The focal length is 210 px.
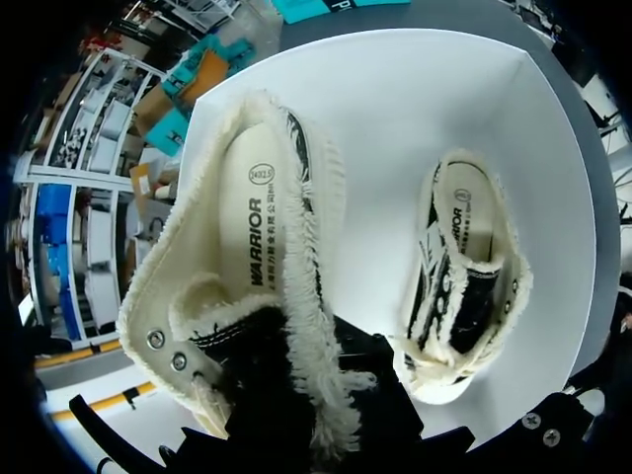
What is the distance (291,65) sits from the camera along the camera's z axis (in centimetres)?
26.0

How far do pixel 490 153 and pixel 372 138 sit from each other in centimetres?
14.9

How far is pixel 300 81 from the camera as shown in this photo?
0.254 metres

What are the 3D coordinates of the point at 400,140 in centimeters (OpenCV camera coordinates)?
(9.0, -11.8, 20.8)

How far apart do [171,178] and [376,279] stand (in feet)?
5.439

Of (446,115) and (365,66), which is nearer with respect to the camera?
(446,115)

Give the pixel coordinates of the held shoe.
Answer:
[246, 267]

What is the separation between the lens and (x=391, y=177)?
0.697 ft

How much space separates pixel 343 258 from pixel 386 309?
0.075 m

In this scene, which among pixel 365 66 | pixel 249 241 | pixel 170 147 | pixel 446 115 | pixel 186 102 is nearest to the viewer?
pixel 249 241

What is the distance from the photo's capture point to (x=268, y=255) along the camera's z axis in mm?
93

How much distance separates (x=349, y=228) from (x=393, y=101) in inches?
7.06

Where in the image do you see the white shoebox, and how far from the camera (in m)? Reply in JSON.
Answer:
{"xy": [395, 109], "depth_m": 0.213}

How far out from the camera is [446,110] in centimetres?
18.9

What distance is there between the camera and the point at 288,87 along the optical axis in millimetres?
261

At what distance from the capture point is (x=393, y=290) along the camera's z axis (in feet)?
0.693

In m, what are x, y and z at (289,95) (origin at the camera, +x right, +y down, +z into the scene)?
(-0.049, -0.226, 0.259)

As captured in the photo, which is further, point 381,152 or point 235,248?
point 381,152

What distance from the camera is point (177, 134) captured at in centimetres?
105.9
